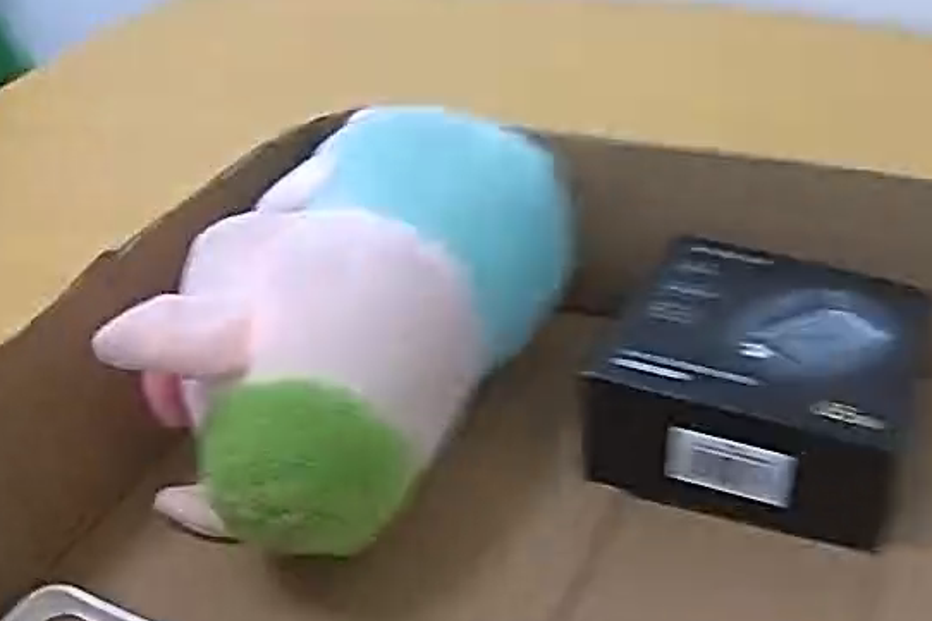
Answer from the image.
Query: The black box at [766, 389] is where the pastel plush toy has to end up. Which way does it move, left or right?
Result: right
Query: Is the black box at [766, 389] too wide for the robot's fingers, which open to 200 mm? Answer yes or no.
Result: no
